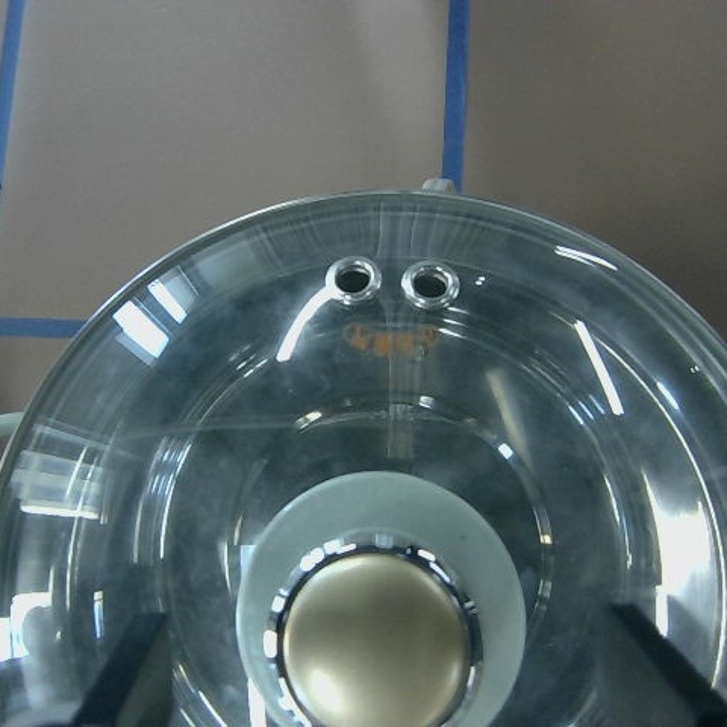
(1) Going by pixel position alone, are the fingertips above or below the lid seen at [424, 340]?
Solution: below
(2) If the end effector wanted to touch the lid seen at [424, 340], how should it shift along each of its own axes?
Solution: right 1.7 cm, up 6.1 cm and forward 5.4 cm
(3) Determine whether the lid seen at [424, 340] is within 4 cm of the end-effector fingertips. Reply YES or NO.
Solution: NO
